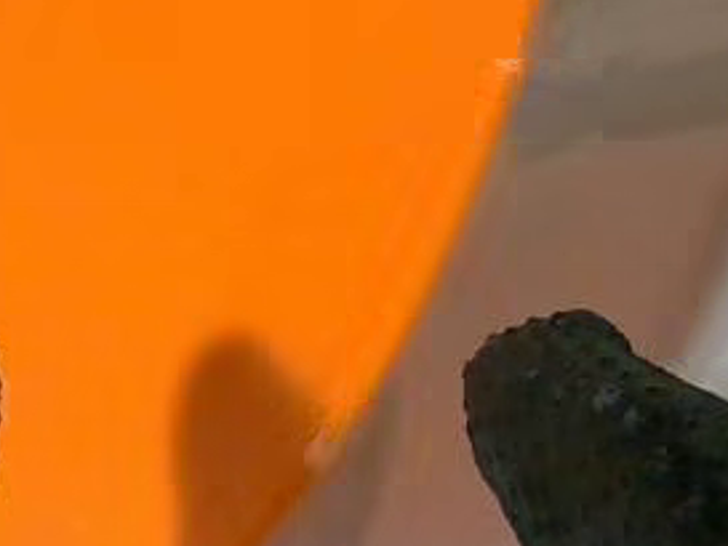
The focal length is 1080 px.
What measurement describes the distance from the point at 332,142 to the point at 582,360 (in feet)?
0.183

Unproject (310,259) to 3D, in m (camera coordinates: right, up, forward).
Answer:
(-0.007, 0.002, 0.134)

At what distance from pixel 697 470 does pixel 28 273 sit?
0.389 feet

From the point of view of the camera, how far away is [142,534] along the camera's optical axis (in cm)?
13.4

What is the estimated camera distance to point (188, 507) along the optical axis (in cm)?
13.2

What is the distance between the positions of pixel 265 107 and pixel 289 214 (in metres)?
0.018

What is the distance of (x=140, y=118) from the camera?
0.162m

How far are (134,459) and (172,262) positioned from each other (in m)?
0.028

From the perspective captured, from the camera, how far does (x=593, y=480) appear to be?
0.085 meters

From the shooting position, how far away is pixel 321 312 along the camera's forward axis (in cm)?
13.0

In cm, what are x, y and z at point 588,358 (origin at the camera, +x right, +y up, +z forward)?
(1.8, -0.7, 9.3)

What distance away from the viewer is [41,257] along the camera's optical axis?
0.544ft

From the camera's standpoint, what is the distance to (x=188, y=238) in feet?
0.489

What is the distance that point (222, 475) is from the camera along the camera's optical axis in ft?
0.429

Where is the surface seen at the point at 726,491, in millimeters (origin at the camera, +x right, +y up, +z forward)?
(23, -14, 74)

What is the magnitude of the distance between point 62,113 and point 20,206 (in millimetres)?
17

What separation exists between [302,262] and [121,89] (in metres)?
0.053

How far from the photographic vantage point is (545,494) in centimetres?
9.4
